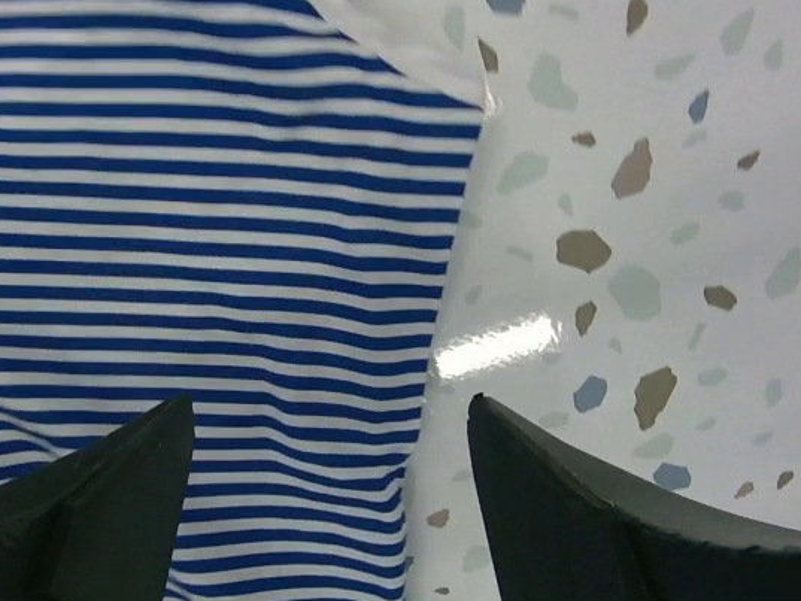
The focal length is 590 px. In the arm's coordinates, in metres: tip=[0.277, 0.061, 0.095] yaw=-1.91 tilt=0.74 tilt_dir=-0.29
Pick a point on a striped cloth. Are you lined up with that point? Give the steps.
Striped cloth: pixel (136, 190)
Going straight down, the gripper lands at: (341, 360)
Gap right in the picture ≈ -0.077 m
Gap up in the picture ≈ 0.064 m
Picture right, in the arm's axes = (cos(yaw), sin(yaw)) = (cos(-1.91), sin(-1.91)) = (-0.333, -0.943)
Picture up, in the arm's axes = (-sin(yaw), cos(yaw)) = (0.943, -0.333)
Move = gap right × picture right + gap up × picture up = -0.077 × (-0.333, -0.943) + 0.064 × (0.943, -0.333) = (0.086, 0.051) m
Target = tip + move = (0.277, 0.061) + (0.086, 0.051) = (0.363, 0.112) m
Length of the move = √(0.086² + 0.051²) = 0.100 m
Lined up (within 0.02 m)? 0.100 ≥ 0.02, so no
